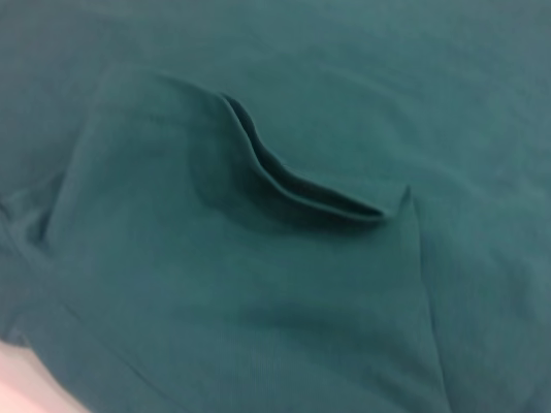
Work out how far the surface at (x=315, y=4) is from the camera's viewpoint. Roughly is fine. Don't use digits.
four hundred six millimetres
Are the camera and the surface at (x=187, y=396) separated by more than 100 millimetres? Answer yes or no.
yes
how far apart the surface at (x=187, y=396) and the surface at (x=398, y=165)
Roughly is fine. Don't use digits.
one hundred fifty-one millimetres
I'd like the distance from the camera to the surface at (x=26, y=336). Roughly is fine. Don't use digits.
two hundred forty-one millimetres
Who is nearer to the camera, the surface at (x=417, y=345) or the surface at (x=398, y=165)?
the surface at (x=417, y=345)
